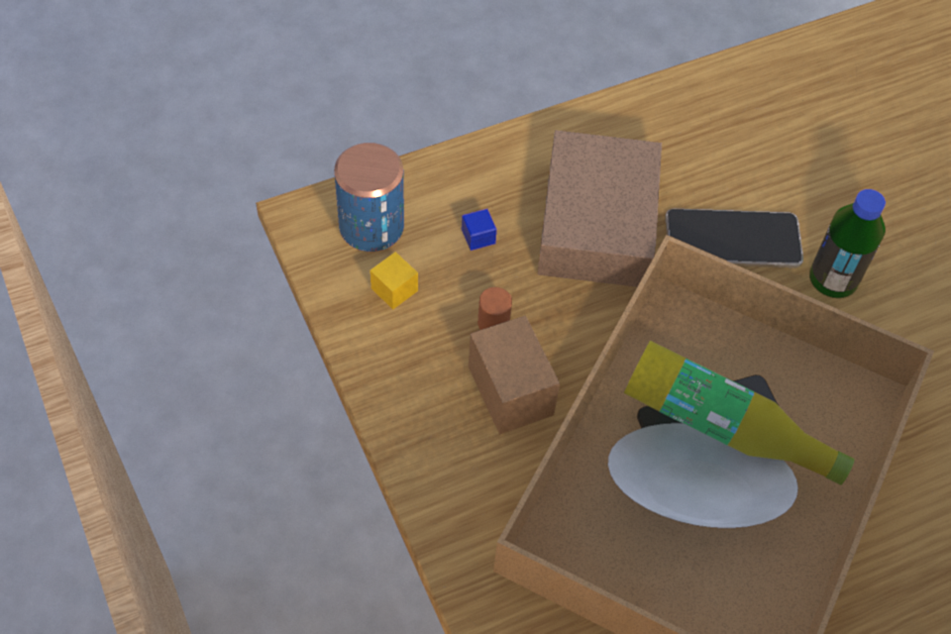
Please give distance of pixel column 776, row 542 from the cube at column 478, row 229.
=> 0.46 m
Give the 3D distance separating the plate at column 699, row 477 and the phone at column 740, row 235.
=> 0.33 m
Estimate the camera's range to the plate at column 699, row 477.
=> 1.33 m
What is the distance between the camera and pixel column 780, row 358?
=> 1.44 m
